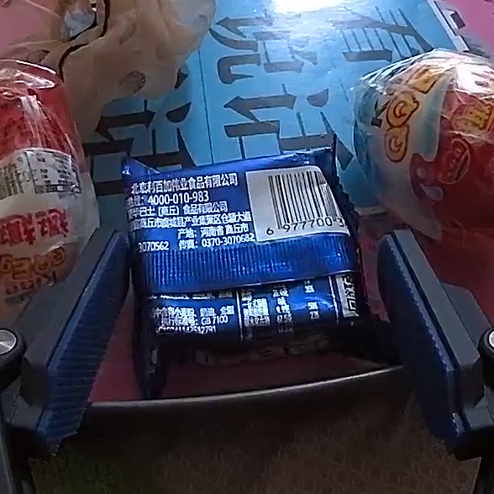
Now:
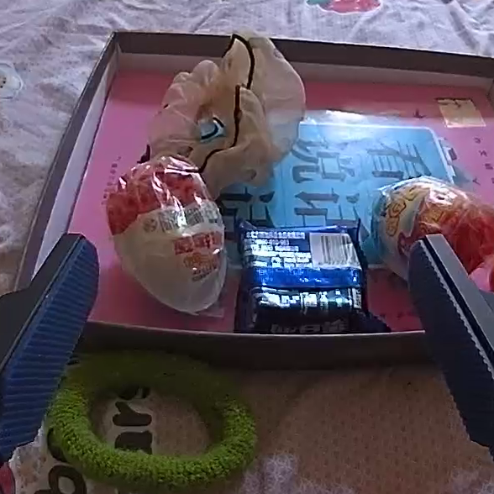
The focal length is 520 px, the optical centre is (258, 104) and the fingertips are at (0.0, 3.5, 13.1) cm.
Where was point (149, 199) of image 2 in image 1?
out of view
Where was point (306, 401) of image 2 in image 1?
[276, 477]
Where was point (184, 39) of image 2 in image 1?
out of view
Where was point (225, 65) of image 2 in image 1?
out of view
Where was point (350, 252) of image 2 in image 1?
[325, 201]
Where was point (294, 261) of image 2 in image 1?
[220, 233]
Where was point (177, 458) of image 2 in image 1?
out of view
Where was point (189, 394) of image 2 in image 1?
out of view
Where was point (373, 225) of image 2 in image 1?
[359, 142]
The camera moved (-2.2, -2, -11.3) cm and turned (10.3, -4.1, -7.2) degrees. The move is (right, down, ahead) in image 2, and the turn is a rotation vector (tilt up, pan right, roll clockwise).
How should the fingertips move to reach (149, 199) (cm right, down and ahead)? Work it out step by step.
Match in image 1: out of view, so can't triangulate
Estimated depth ≈ 21.8 cm
Right of the camera ≈ -4.7 cm
Down from the camera ≈ 4.1 cm
Offset = (right, down, depth) − fingertips = (-4.7, 4.1, 21.8) − (0.0, 3.5, 13.1) = (-4.7, 0.6, 8.7) cm
Would the fingertips close on that exact spot? no
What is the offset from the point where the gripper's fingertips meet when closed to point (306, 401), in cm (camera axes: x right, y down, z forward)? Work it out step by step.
Match in image 1: (276, 477)
Lens distortion: noticeable, but triangulation still works here
Without the rotation = (276, 477) rotated by (-10.3, 4.1, 7.2) degrees = (258, 644)
Shift in y = 644 − 401 = 243 px
Pixels from centre = 644 − 104 = 540 px
Depth = (focal length × move down − pixels from centre × move ahead) ÷ shift = (520 × (-2) − 540 × (-11.3)) ÷ 243 = (-1040 − (-6102)) ÷ 243 = 5062 ÷ 243 = 20.8 cm
Right of the camera ≈ 2.2 cm
Down from the camera ≈ 13.5 cm
Offset = (right, down, depth) − fingertips = (2.2, 13.5, 20.8) − (0.0, 3.5, 13.1) = (2.2, 10.0, 7.7) cm
Would the fingertips close on that exact spot? no
